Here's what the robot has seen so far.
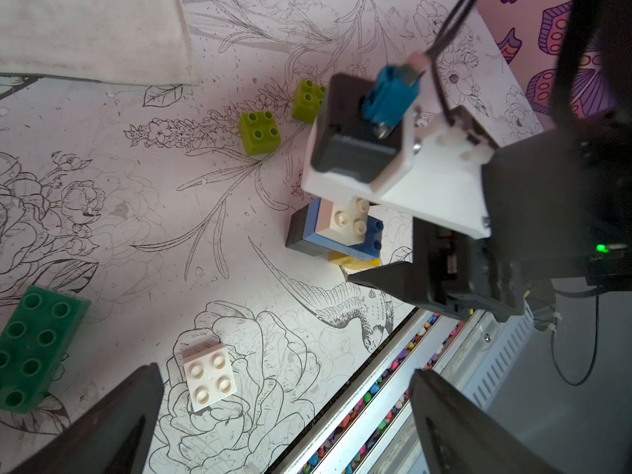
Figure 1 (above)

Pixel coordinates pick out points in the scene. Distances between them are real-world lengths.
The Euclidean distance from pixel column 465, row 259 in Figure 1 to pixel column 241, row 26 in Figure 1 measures 11.8 inches.
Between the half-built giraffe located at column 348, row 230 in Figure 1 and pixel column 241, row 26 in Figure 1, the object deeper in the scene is pixel column 241, row 26 in Figure 1.
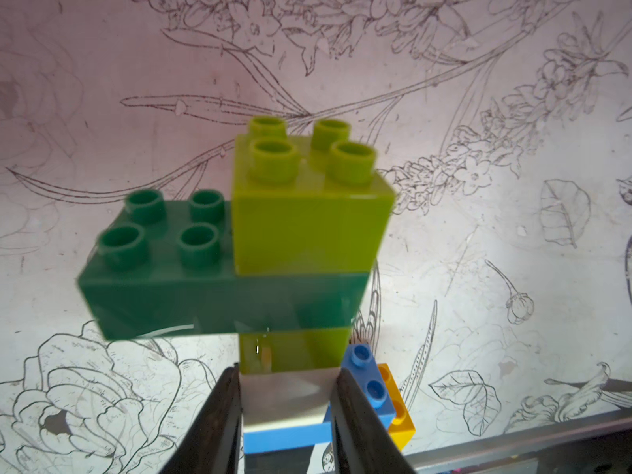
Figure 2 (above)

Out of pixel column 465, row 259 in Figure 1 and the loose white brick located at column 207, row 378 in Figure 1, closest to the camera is pixel column 465, row 259 in Figure 1.
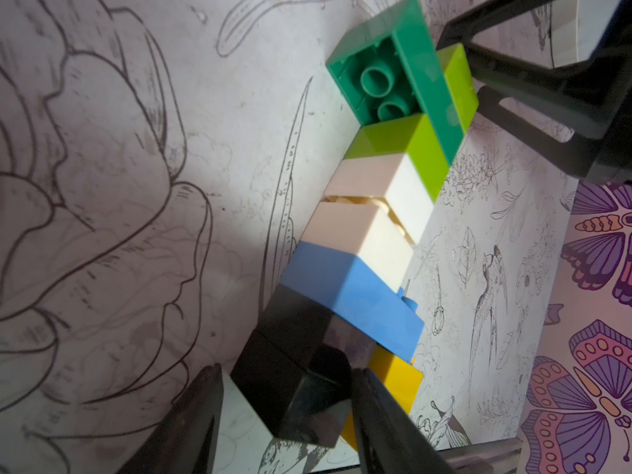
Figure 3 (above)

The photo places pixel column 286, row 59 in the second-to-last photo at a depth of 4.6 inches.
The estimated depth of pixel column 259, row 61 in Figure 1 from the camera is 10.9 inches.
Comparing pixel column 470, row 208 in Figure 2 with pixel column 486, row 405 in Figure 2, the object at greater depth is pixel column 486, row 405 in Figure 2.
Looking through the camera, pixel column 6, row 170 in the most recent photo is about 2.1 inches away.
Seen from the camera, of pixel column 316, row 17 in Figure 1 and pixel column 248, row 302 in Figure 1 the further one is pixel column 316, row 17 in Figure 1.
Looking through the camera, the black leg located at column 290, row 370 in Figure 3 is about 3.5 inches away.
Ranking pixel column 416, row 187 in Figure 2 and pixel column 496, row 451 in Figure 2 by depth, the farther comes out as pixel column 496, row 451 in Figure 2.
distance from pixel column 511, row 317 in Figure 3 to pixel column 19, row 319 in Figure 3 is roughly 17.3 inches
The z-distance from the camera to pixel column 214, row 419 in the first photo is 7.8 inches.
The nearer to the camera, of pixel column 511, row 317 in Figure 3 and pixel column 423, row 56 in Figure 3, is pixel column 423, row 56 in Figure 3.
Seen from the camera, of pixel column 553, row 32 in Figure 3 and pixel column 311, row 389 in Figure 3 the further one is pixel column 553, row 32 in Figure 3.
